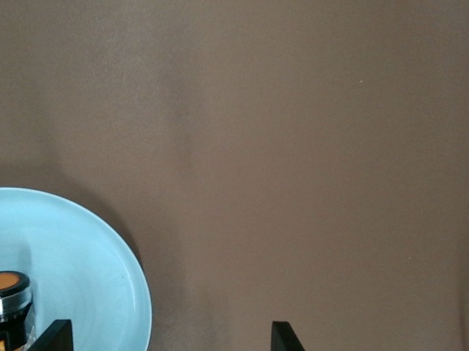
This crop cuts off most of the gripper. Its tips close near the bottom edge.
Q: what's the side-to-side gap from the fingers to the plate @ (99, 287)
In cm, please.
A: left by 5.9
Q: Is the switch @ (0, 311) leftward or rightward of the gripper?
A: left
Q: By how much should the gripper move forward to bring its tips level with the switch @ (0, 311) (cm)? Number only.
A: 3.9
